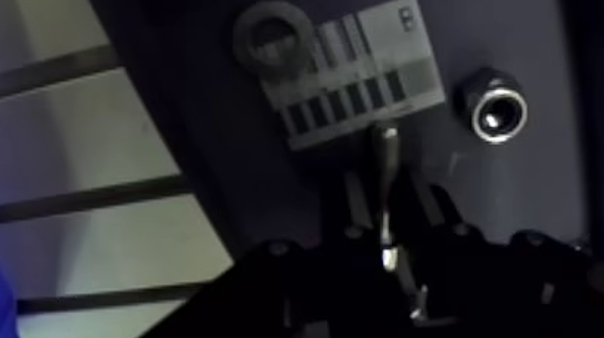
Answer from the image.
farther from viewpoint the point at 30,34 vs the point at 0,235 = the point at 0,235
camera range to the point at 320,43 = 15.7 cm
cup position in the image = no cup in this image
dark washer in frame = yes
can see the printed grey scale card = yes
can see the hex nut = yes
